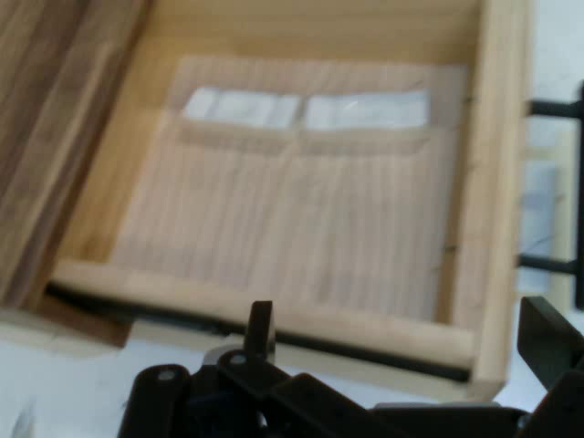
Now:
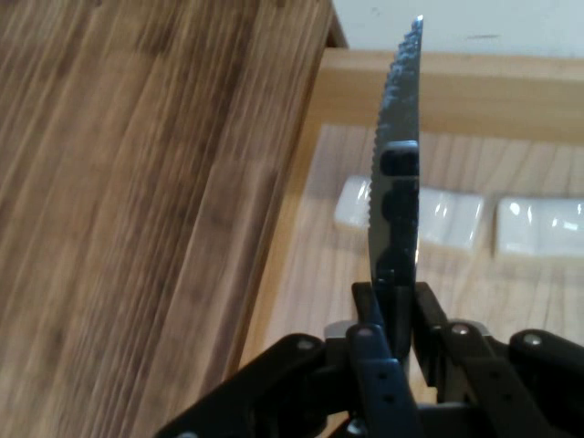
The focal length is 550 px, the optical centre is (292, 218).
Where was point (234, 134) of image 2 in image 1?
[89, 27]
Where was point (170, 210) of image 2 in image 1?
[33, 83]
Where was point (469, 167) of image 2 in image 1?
[292, 80]
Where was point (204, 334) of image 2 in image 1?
[52, 165]
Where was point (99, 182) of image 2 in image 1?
out of view
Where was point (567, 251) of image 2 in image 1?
[354, 126]
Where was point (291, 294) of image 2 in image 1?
[148, 183]
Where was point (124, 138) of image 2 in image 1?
[2, 38]
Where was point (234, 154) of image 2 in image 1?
[88, 40]
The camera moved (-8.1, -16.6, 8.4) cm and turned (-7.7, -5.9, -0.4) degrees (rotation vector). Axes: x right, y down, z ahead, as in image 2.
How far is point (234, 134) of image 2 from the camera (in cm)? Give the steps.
Same point in image 1: (89, 27)
Lens distortion: small
Without the rotation = (89, 27) rotated by (7.7, 5.9, 0.4) degrees = (143, -54)
Parallax in y = -54 - 134 = -188 px
Pixels from centre = -54 - 218 = -272 px
Depth = (focal length × move down - pixels from centre × move ahead) / parallax = (550 × (-16.6) - (-272) × 8.4) / (-188) = (-9130 - (-2284.8)) / (-188) = -6845.2 / (-188) = 36.4 cm
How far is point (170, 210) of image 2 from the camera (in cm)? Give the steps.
Same point in image 1: (33, 83)
Lens distortion: small
Without the rotation = (33, 83) rotated by (7.7, 5.9, 0.4) degrees = (91, 7)
Parallax in y = 7 - 210 = -203 px
Pixels from centre = 7 - 218 = -211 px
Depth = (focal length × move down - pixels from centre × move ahead) / parallax = (550 × (-16.6) - (-211) × 8.4) / (-203) = (-9130 - (-1772.4)) / (-203) = -7357.6 / (-203) = 36.2 cm
